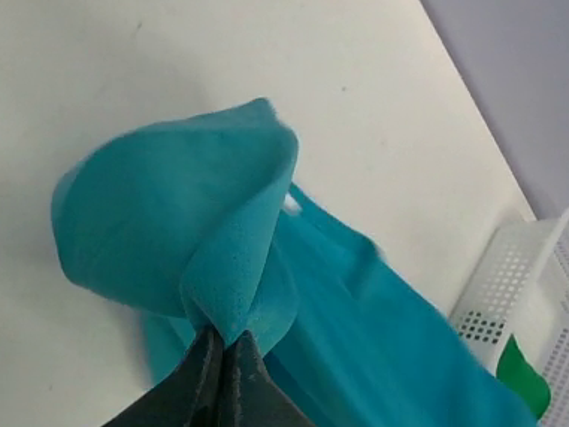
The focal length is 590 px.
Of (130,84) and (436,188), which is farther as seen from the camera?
(436,188)

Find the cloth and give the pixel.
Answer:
(226, 232)

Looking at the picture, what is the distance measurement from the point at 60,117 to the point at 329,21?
0.28 meters

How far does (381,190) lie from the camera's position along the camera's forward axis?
66.6 centimetres

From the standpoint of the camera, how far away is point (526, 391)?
832mm

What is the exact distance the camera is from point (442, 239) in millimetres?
750

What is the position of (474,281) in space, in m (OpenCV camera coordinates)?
(0.254, 0.092, 0.792)

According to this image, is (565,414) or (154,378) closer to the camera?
(154,378)

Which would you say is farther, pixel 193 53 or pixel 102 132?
pixel 193 53

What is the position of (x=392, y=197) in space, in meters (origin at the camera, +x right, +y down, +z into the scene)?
(0.122, -0.017, 0.678)

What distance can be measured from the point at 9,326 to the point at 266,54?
1.049 ft

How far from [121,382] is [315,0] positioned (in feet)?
1.29

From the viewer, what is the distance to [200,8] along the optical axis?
1.628 ft

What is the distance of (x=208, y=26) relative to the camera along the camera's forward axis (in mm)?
503

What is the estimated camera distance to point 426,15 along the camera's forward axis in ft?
2.22

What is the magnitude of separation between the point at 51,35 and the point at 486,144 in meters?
0.56

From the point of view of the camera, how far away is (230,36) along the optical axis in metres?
0.52

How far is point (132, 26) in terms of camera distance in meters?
0.46
